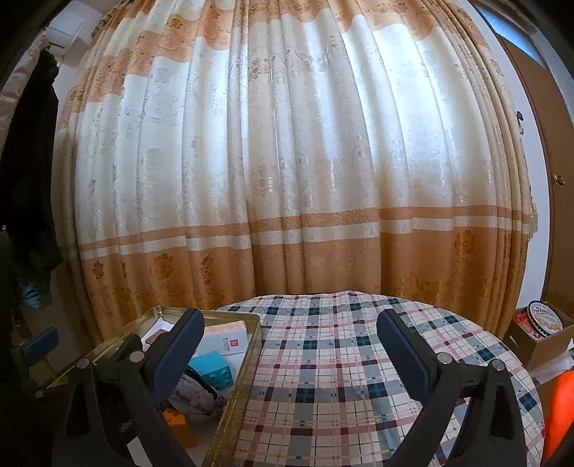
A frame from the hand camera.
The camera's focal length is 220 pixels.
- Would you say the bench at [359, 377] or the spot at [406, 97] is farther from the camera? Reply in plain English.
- Between the spot at [406, 97] and the bench at [359, 377], the one that lies farther from the camera is the spot at [406, 97].
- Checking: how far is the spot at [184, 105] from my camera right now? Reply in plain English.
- From the lens, the spot at [184, 105] is about 0.494 m away.
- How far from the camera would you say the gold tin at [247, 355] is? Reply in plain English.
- Relative to the camera, the gold tin at [247, 355] sits at a depth of 0.218 m.
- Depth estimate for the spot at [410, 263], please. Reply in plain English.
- The camera is separated from the spot at [410, 263] by 0.503 m.
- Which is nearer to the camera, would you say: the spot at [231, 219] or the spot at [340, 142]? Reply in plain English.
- Depth-wise, of the spot at [231, 219] and the spot at [340, 142], the nearer is the spot at [340, 142].
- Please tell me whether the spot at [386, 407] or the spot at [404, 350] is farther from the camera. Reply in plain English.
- Of the spot at [386, 407] and the spot at [404, 350], the one sitting further away is the spot at [386, 407].
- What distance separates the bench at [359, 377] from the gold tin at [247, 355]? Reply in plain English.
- The segment joining the bench at [359, 377] and the gold tin at [247, 355] has a length of 0.137 m.
